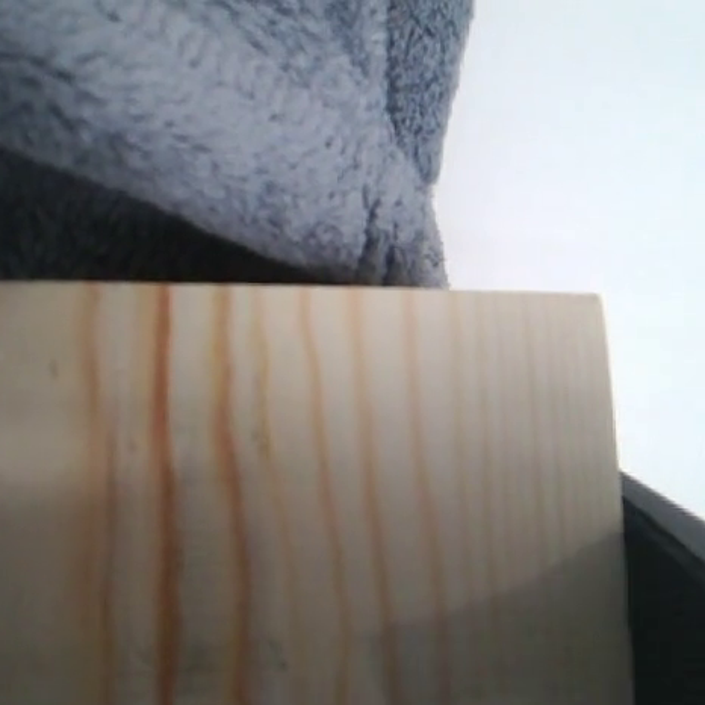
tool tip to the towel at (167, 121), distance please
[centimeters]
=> 6.8cm
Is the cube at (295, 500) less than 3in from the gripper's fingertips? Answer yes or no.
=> yes
